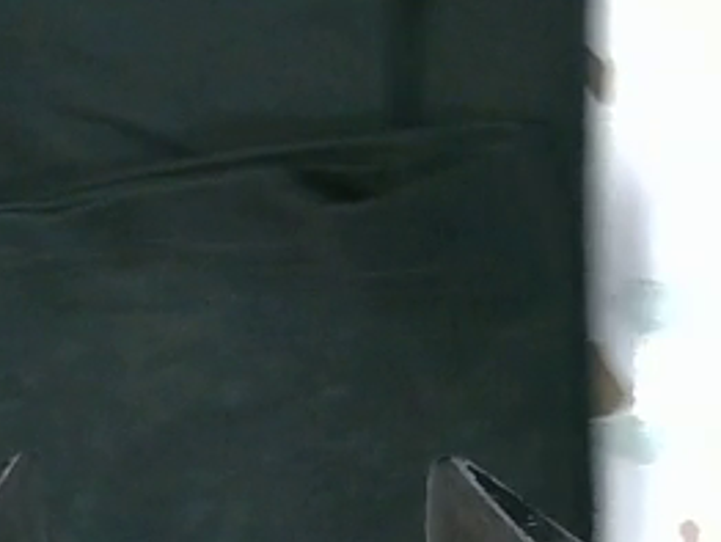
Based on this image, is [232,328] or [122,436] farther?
[122,436]

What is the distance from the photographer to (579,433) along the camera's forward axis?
20.1cm

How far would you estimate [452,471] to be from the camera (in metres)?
0.14

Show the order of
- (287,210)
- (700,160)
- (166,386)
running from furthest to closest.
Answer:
(166,386), (287,210), (700,160)

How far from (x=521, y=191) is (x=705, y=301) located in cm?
3.6

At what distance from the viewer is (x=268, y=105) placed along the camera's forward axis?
8.73 inches

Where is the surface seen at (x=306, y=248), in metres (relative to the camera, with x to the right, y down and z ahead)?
(-0.011, -0.004, 0.225)

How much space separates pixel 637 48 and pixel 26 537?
0.12 meters

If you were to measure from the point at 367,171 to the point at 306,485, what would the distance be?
0.07 m

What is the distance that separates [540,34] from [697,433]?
7.4 centimetres

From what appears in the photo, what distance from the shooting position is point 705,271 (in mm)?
186

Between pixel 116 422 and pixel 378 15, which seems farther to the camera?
pixel 116 422

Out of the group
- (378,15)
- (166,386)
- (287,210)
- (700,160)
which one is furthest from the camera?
(166,386)

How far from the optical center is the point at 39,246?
0.27m

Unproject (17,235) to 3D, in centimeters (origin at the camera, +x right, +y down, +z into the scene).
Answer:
(-8.7, -0.9, 26.8)

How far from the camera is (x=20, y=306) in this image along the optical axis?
10.84 inches

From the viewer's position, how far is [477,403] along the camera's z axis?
0.21m

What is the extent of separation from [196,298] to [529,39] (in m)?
0.10

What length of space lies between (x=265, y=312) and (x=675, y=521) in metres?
0.09

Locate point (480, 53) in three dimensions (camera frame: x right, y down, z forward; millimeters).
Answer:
(20, -38, 195)

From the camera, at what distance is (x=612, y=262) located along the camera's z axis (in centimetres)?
19.4

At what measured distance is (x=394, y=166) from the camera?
20.9cm

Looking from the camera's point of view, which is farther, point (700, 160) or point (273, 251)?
point (273, 251)
